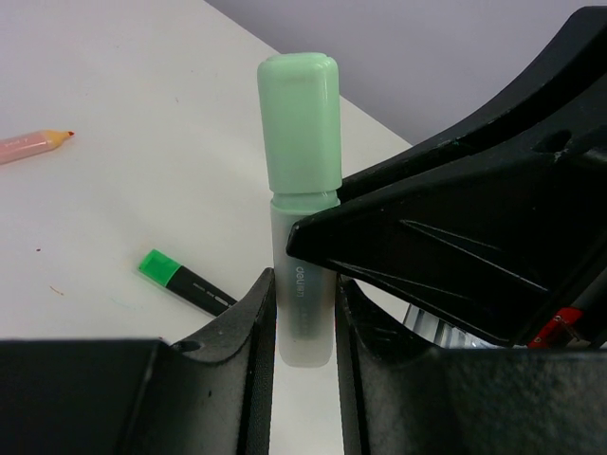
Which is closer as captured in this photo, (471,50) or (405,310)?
(405,310)

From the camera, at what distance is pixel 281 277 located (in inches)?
5.42

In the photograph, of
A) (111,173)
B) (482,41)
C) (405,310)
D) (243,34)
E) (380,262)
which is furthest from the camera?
(243,34)

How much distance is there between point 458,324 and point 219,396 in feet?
0.31

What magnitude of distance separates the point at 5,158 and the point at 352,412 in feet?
1.44

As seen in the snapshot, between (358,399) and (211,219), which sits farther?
(211,219)

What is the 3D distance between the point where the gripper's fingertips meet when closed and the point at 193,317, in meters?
0.24

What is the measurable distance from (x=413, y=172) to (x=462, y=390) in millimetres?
105

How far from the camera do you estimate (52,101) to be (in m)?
0.44

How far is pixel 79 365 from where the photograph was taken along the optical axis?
0.110ft

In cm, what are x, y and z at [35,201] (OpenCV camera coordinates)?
(-26.8, -2.7, 36.0)

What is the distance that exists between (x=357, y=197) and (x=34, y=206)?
0.37 meters

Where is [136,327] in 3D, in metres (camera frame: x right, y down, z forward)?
(-0.155, 0.088, 0.330)

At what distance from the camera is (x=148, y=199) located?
41.2cm

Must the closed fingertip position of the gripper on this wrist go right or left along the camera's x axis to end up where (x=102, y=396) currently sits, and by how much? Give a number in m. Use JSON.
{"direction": "left", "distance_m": 0.016}

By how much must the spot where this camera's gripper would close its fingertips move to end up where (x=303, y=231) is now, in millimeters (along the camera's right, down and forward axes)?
(0, -18, -29)

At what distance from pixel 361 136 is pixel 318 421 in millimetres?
479

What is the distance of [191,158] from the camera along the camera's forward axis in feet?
1.55

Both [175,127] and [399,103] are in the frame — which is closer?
[175,127]

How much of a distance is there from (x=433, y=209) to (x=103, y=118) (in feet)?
1.53

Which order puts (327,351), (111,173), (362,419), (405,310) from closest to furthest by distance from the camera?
1. (362,419)
2. (327,351)
3. (111,173)
4. (405,310)

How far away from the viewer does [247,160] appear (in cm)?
51.1

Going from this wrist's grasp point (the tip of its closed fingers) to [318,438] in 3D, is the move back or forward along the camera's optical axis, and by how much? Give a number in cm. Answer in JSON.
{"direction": "forward", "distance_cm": 18.8}

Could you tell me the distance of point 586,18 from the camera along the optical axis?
0.12m

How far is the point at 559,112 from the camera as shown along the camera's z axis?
0.10 m

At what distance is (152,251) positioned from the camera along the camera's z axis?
0.36 metres

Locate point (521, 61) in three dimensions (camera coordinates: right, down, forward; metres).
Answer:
(0.357, -0.283, 0.619)
